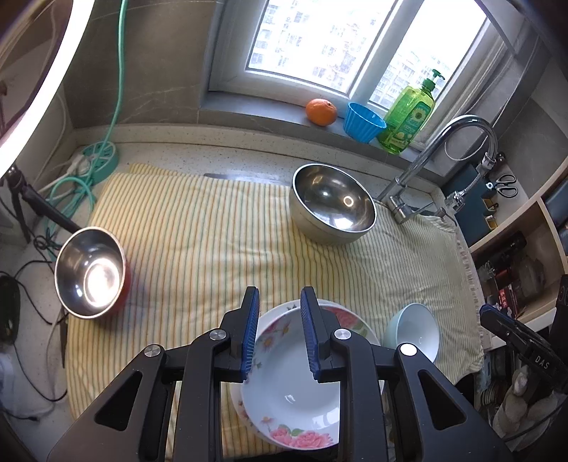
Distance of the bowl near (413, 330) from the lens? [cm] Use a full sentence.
Relative to the camera, the bowl near (413, 330) sits at a depth of 28.5 cm.

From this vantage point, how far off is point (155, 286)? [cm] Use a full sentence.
The estimated depth of point (155, 286) from the camera is 24.3 cm.

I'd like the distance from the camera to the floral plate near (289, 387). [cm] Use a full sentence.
The camera is separated from the floral plate near (289, 387) by 21.2 cm.

